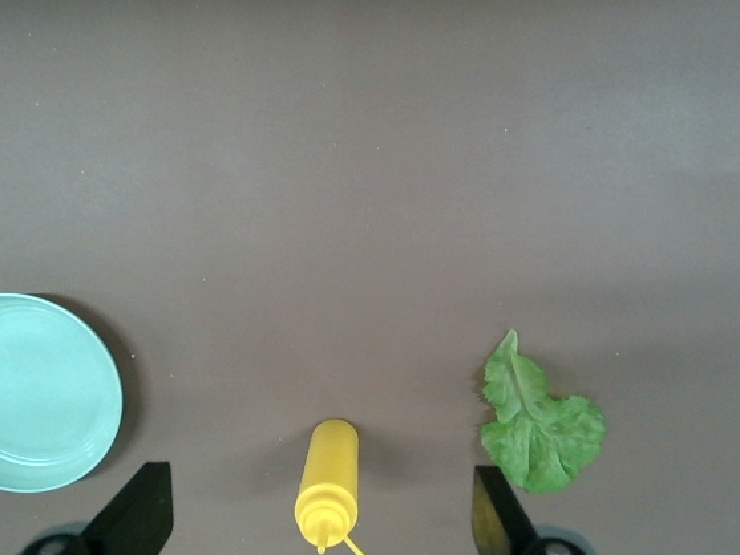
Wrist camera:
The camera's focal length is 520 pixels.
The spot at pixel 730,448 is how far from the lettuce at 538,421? Somewhere around 205 millimetres.
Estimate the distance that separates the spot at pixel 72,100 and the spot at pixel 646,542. Roughly 720 millimetres in a straight line.
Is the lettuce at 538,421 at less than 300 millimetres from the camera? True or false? False
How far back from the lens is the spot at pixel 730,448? It's about 520 millimetres away.
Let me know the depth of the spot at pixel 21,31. 462 millimetres, roughly.
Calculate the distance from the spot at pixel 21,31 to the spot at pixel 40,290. Around 238 millimetres.
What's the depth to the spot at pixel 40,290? Somewhere near 491 millimetres.
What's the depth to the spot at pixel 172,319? Approximately 497 millimetres.
